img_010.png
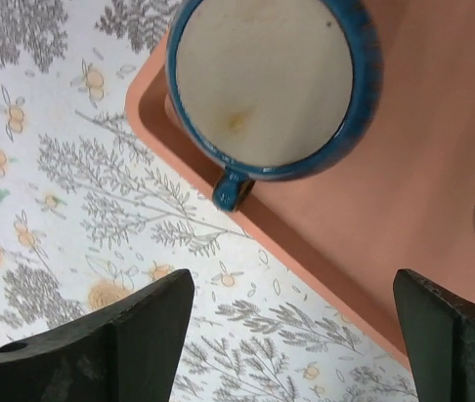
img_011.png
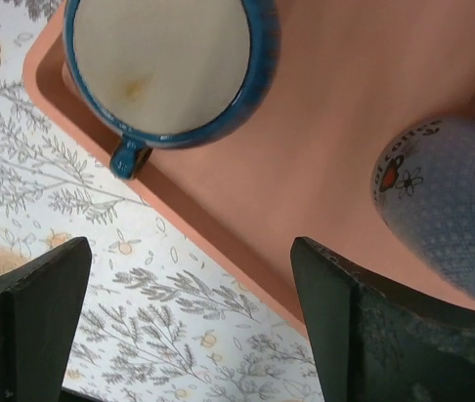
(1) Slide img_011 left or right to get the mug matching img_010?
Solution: right
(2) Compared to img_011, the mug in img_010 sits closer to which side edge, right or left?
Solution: right
